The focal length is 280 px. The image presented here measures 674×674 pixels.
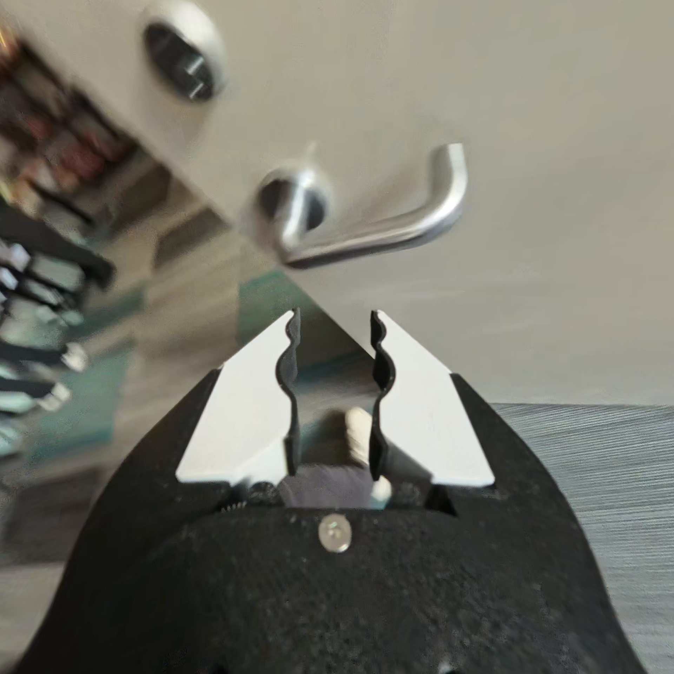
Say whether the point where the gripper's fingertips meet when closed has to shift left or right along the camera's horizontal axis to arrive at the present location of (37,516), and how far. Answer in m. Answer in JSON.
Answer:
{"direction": "left", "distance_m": 1.759}

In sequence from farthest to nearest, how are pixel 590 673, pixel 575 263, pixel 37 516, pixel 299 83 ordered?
1. pixel 37 516
2. pixel 575 263
3. pixel 299 83
4. pixel 590 673

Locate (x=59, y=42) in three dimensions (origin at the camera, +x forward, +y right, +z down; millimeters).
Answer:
(146, -143, -152)

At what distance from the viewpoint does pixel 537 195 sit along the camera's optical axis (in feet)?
0.657

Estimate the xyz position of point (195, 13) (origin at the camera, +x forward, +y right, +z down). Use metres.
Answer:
(0.130, -0.065, -0.149)

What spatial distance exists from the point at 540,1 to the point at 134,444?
2013mm

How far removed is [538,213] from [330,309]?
253mm

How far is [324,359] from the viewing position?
124.7cm

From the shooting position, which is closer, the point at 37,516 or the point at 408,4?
the point at 408,4

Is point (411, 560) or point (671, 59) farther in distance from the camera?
point (671, 59)

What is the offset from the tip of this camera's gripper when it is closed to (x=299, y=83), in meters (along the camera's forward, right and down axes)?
(0.001, -0.020, -0.124)

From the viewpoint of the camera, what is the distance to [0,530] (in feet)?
5.792

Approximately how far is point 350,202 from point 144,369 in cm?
201.5

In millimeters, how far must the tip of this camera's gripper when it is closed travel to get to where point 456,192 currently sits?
93

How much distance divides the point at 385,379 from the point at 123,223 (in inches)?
150.11

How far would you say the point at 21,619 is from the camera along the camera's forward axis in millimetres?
1406

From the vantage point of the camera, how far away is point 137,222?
2.787m

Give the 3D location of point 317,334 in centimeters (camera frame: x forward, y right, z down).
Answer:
(131.9, -9.3, -1.4)

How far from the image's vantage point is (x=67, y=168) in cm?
412.2

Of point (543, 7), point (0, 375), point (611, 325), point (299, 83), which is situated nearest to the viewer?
point (543, 7)

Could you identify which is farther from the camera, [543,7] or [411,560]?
[543,7]

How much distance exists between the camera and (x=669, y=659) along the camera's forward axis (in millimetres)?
598

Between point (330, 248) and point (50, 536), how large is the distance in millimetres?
2384

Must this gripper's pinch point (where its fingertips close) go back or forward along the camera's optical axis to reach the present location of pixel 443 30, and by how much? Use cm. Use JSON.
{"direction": "back", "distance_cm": 2.3}

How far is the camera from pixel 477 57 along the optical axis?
0.447 ft

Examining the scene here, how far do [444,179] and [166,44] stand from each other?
0.155 metres

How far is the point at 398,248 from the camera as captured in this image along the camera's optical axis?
0.550ft
